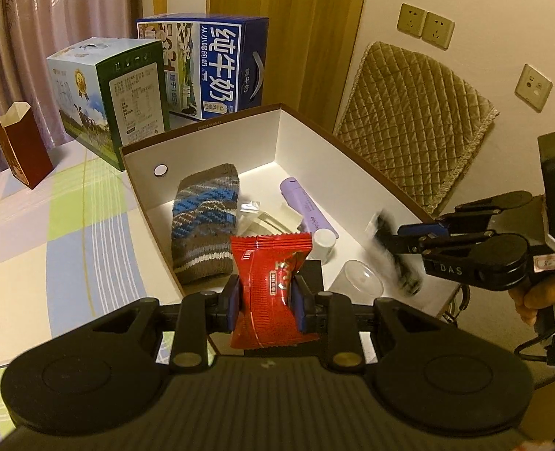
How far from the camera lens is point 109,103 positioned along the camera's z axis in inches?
12.43

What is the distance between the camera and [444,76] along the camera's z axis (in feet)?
1.660

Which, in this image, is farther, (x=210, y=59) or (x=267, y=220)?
(x=210, y=59)

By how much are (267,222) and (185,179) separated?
12.0 centimetres

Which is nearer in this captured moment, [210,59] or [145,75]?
[145,75]

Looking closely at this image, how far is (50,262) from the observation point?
28.3cm

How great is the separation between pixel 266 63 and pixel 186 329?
69.5 cm

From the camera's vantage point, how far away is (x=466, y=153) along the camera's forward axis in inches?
20.65

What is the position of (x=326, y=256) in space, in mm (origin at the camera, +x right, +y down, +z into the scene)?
(59, 37, 324)

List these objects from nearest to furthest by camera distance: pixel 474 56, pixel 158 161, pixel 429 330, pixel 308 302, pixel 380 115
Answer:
pixel 429 330 → pixel 308 302 → pixel 158 161 → pixel 474 56 → pixel 380 115

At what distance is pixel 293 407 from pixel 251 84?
1.651 feet

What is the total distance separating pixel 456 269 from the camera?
14.9 centimetres

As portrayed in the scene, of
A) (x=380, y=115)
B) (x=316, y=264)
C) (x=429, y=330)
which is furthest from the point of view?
(x=380, y=115)

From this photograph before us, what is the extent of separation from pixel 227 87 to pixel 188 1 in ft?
1.077

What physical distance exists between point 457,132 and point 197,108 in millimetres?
603

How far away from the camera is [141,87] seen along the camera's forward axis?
0.352 metres

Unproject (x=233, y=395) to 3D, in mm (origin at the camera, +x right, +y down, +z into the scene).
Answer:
(-9, 36, 49)

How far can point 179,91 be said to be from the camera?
0.489 metres

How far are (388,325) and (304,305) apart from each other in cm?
4.0

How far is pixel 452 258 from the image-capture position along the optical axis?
0.153m

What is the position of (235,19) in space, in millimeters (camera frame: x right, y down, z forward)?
(-66, -332, 345)

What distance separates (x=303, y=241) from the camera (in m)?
0.153

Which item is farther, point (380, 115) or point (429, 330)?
point (380, 115)
